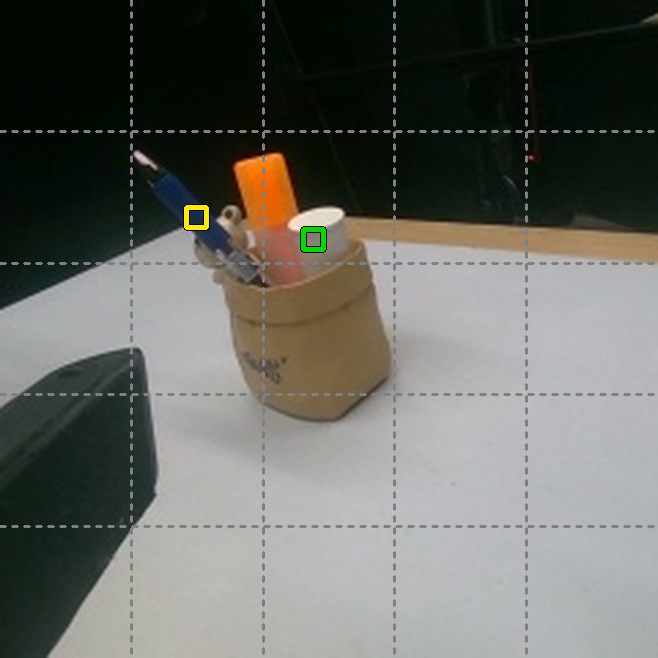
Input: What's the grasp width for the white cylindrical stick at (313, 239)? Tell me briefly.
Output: Maybe 2.5 cm.
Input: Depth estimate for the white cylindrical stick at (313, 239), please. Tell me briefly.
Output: It's about 27.3 cm away.
